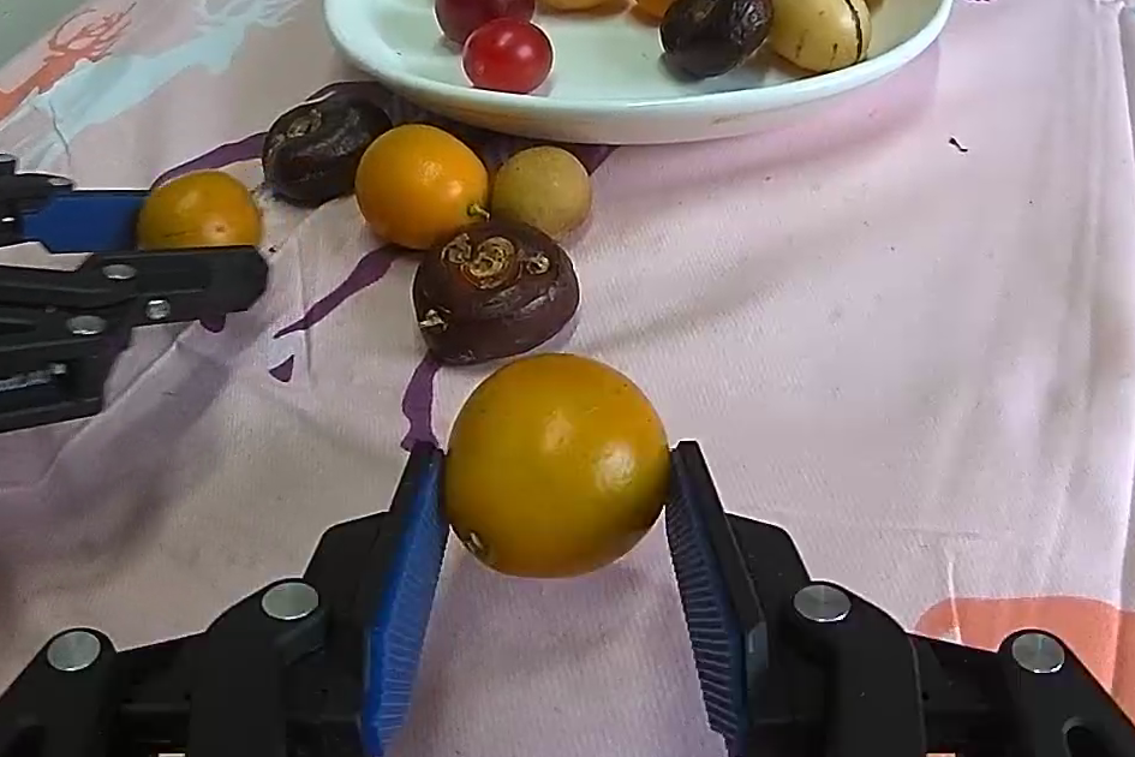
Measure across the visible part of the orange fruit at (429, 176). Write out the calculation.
Actual size ≈ 3.7 cm
Opposite edges: (363, 217), (472, 150)
Size in pixels = √((472 − 363)² + (217 − 150)²) = 128 px
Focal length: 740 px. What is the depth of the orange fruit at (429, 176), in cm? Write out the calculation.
Distance = focal length × actual size ÷ size in pixels = 740 × 3.7 ÷ 128 = 21.4 cm
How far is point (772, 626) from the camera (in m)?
0.074
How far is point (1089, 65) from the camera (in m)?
0.251
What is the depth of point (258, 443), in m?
0.173
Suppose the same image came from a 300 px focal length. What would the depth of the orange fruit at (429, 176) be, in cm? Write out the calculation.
Distance = focal length × actual size ÷ size in pixels = 300 × 3.7 ÷ 128 = 8.7 cm
